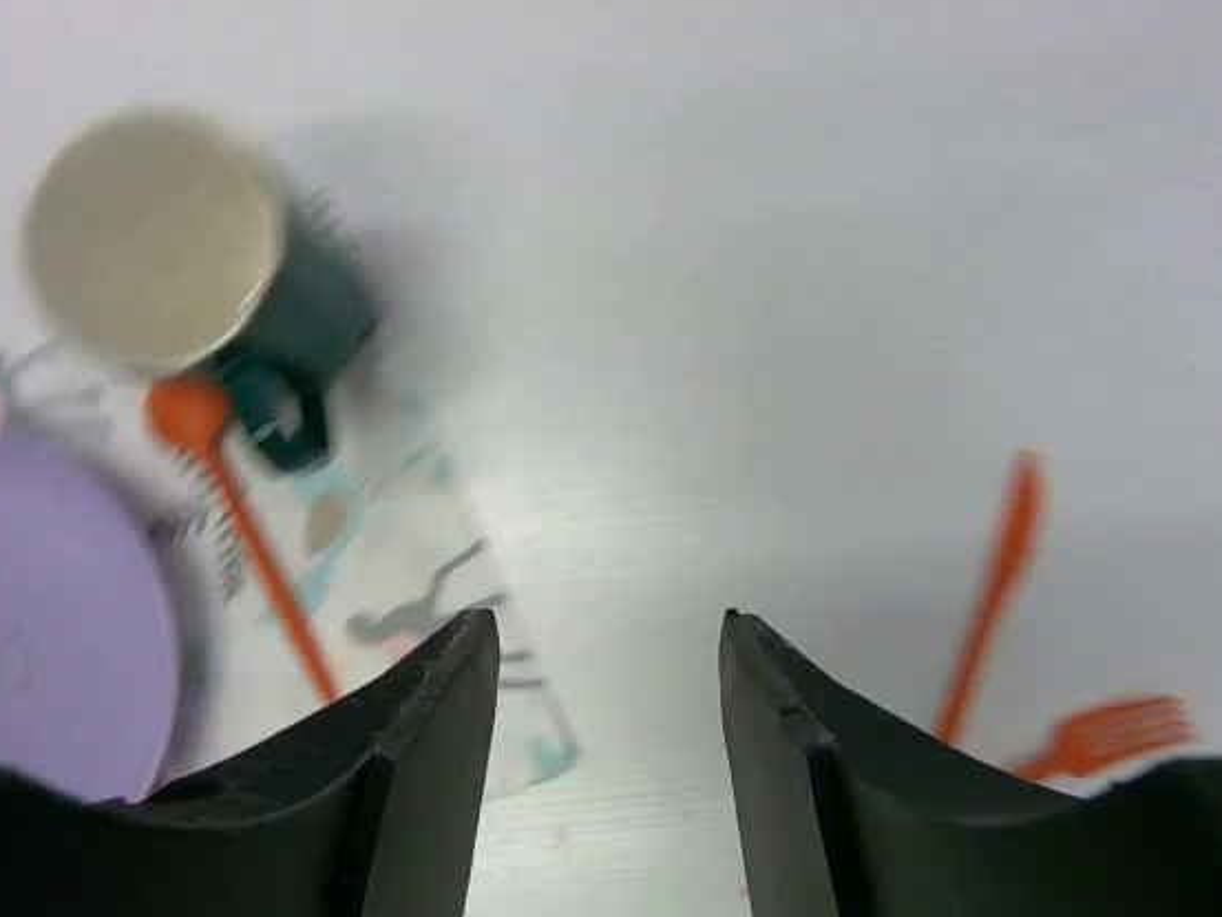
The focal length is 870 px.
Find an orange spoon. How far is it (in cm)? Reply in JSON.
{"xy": [186, 412], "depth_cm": 35.8}
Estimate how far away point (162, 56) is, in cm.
37.9
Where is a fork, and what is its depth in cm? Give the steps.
Location: (1105, 734)
Edge pixels: (1021, 765), (1182, 711)
Apparent span = sqrt((1182 - 1021)^2 + (765 - 711)^2) = 170 px
True span ≈ 6.5 cm
Depth = focal length * true span / apparent span = 870 * 6.5 / 170 = 33.3 cm
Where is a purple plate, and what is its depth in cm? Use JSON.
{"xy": [40, 622], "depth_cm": 36.5}
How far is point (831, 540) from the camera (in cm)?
34.7
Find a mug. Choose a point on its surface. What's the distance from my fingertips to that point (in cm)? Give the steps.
Where the fingertips would meet: at (604, 631), depth ≈ 14.9 cm
Mug: at (173, 253), depth ≈ 26.3 cm
Forward = object depth - fingertip depth = 26.3 - 14.9 = 11.4 cm
Right of the fingertips ≈ -13.1 cm
Down from the fingertips ≈ -9.9 cm
Straight-line distance = sqrt(forward^2 + right^2 + down^2) = sqrt(11.4^2 + (-13.1)^2 + (-9.9)^2) = 20.0 cm
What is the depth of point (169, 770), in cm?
35.8
